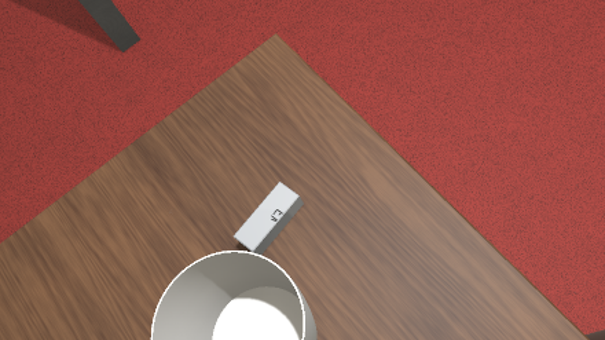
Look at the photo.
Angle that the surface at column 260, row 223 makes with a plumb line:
90 degrees
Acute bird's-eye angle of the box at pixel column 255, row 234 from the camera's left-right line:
50 degrees
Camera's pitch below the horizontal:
64 degrees
